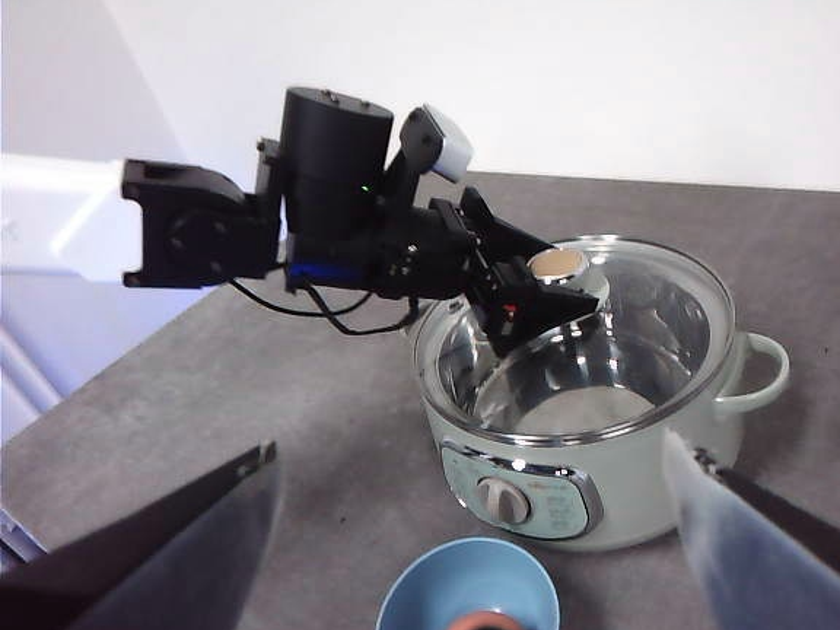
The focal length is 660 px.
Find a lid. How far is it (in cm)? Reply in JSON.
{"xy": [601, 376], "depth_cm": 59.3}
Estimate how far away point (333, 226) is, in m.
0.380
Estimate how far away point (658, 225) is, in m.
0.817
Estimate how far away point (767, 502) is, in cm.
10.5
